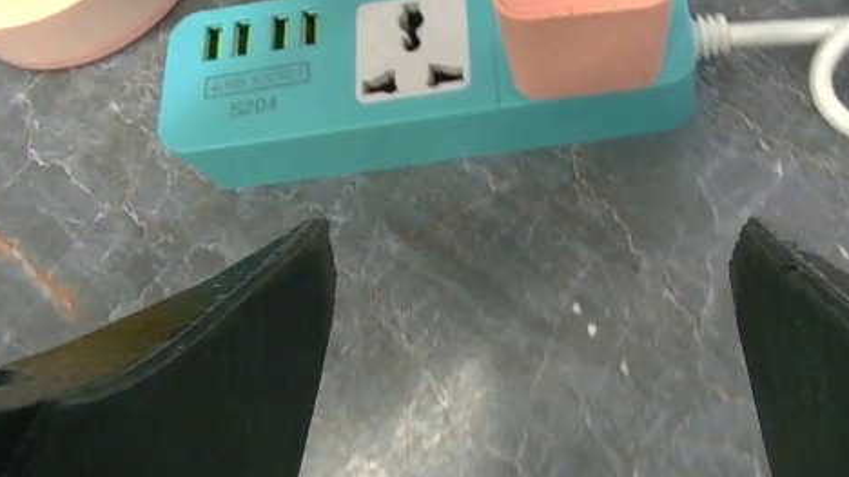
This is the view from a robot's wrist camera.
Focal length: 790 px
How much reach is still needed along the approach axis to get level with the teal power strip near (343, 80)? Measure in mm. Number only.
79
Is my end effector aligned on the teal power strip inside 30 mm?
nope
